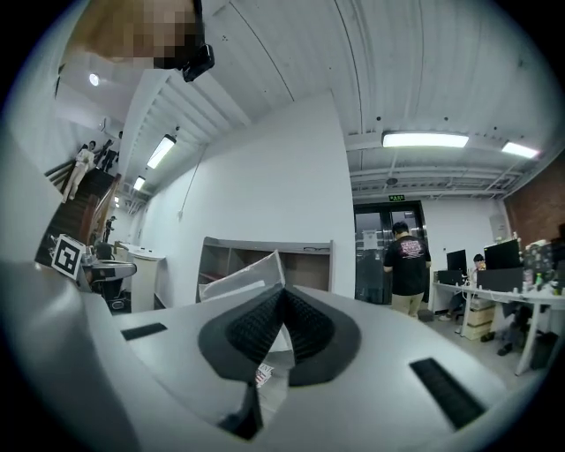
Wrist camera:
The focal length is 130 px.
(1) Depth of the surface at (289, 195) from the viewer (cm)?
Solution: 84.4 centimeters
(2) Judging by depth only, is the surface at (252, 193) nearer to the viewer than the surface at (296, 280)? Reply YES or NO.
Solution: NO
(3) From the camera, how far is the surface at (166, 186) (cm)?
Solution: 245.9 centimeters
(4) Give the depth of the surface at (206, 134) relative to the camera. Give it in cm.
Solution: 180.3 centimeters
(5) What is the true 3D distance from the surface at (252, 193) to the surface at (166, 186) (cm)?
Solution: 297.2 centimeters
(6) Tell me how far it is between the surface at (206, 134) and the surface at (346, 105). Give it in cm.
Solution: 213.5 centimeters
